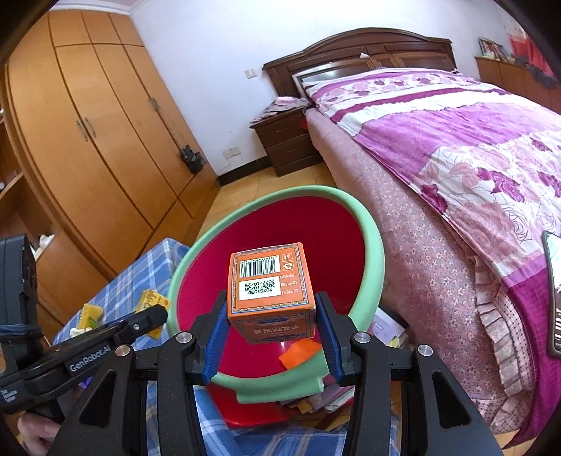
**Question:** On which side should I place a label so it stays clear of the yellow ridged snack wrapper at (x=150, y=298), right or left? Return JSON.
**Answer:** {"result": "right"}

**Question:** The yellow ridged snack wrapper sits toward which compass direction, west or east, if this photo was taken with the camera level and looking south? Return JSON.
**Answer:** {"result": "east"}

